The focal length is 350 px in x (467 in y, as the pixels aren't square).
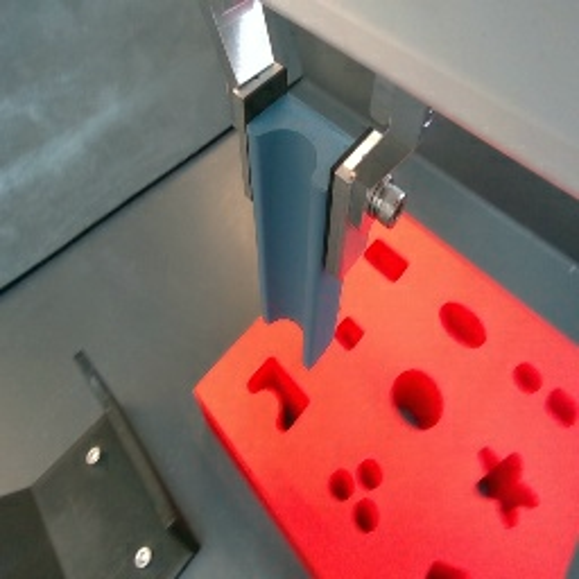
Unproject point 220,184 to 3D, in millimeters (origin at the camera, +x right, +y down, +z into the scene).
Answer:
(-78, -98, 438)

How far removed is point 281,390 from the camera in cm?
28.7

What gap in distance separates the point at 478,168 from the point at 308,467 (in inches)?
12.92

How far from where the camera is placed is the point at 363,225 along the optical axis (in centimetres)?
11.9

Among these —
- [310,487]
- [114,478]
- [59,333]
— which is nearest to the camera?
[310,487]

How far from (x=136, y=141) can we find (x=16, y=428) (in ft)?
0.864

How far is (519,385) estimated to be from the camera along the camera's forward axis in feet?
0.902

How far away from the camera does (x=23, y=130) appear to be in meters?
0.375

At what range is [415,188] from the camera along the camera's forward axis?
0.432 m

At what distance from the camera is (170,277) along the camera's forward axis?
0.373 m

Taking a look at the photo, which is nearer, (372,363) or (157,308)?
(372,363)

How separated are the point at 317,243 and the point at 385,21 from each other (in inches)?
2.39

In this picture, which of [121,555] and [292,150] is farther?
[121,555]

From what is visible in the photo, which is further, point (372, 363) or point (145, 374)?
point (145, 374)

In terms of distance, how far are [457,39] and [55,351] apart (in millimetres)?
377

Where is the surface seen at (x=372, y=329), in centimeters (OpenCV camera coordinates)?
(7.1, 2.4, 28.2)

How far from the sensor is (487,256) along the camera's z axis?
37.8 centimetres

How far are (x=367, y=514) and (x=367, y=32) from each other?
219mm

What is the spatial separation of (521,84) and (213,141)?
1.488 feet

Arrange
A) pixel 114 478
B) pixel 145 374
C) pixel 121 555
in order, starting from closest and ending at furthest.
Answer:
1. pixel 121 555
2. pixel 114 478
3. pixel 145 374

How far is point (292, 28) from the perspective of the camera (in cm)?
52.9

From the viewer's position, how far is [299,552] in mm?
232

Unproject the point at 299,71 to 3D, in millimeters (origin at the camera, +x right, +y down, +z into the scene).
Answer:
(26, -252, 540)
